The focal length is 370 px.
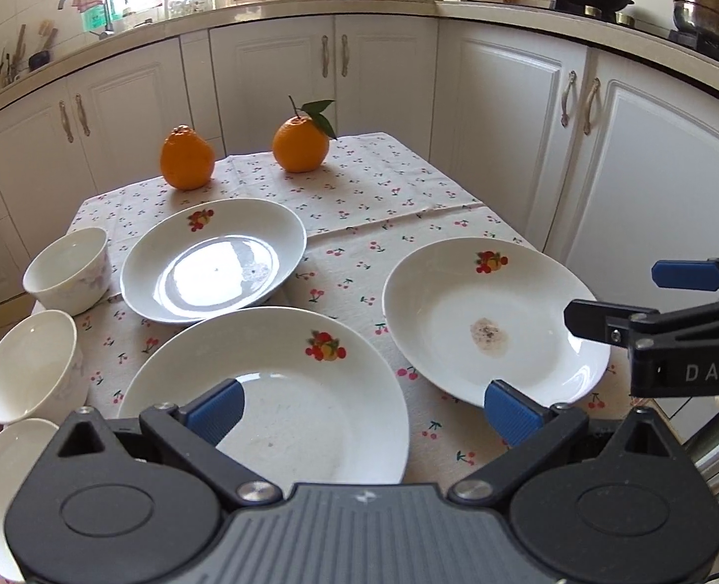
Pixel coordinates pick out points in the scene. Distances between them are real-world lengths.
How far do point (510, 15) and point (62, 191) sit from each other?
1432 mm

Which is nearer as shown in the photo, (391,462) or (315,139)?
(391,462)

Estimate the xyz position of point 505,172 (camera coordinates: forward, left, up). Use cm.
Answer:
(101.0, -44.0, 36.2)

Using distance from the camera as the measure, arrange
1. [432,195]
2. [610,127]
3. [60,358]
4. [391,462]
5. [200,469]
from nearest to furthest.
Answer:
1. [200,469]
2. [391,462]
3. [60,358]
4. [432,195]
5. [610,127]

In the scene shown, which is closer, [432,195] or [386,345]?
[386,345]

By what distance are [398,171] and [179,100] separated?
32.42 inches

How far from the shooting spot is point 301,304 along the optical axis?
310 mm

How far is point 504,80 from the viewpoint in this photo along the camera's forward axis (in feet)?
2.841

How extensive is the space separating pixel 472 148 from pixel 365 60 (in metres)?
0.465

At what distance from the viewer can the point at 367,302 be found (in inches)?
12.47

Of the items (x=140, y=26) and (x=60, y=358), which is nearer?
(x=60, y=358)

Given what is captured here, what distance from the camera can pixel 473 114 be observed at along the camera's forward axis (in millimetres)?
1062

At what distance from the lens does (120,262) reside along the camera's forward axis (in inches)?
14.22

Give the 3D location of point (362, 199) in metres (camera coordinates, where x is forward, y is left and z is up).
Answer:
(0.456, -0.003, 0.117)

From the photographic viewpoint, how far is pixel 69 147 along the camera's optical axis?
32.31 inches

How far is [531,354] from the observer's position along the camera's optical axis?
262 millimetres

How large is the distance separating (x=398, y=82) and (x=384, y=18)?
0.813ft

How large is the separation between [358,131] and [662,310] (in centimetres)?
108.8

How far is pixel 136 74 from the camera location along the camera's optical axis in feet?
2.608

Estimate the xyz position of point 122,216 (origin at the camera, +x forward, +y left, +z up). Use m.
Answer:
(0.440, 0.338, 0.109)

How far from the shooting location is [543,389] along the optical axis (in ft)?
0.767

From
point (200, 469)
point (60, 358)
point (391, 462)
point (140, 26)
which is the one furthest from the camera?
point (140, 26)

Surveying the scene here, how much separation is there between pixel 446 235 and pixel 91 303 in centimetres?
38.1
